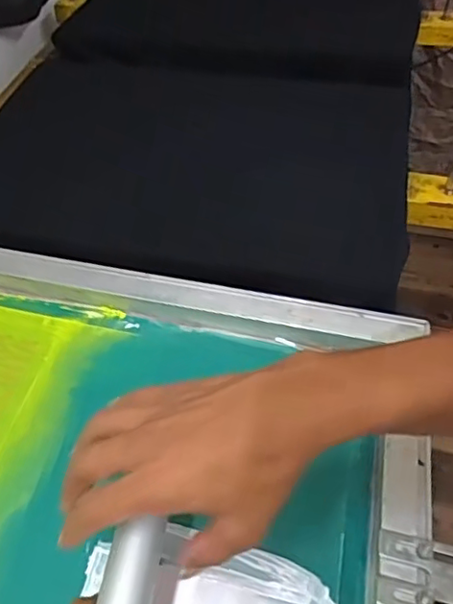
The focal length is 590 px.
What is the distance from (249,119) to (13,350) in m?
0.488

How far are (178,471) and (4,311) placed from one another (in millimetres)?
379

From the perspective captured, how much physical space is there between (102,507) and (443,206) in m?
0.587

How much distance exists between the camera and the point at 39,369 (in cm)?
55.5

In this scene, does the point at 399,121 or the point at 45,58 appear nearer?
the point at 399,121

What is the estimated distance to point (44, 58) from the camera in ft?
3.175

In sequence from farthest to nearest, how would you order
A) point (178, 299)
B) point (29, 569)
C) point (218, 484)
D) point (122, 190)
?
point (122, 190), point (178, 299), point (29, 569), point (218, 484)

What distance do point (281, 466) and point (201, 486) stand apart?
40mm

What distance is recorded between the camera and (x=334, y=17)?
125.9 cm

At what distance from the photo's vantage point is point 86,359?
0.564 m

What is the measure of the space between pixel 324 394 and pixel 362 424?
0.023m

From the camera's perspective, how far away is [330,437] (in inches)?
11.54

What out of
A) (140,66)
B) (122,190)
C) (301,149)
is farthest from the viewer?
(140,66)

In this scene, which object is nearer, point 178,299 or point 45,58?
point 178,299

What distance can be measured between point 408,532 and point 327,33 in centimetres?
113.8

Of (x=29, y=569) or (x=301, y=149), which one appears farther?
(x=301, y=149)

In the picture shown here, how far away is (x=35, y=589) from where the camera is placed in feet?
1.443

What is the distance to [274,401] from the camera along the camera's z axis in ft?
0.965

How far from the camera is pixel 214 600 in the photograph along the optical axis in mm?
427

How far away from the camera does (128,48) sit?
969 millimetres

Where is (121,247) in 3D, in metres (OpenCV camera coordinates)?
(-0.121, -0.063, 0.668)

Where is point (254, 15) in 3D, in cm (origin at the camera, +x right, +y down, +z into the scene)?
(6.2, -62.5, 126.1)

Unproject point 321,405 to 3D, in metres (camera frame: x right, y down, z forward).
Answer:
(0.046, 0.050, 0.294)
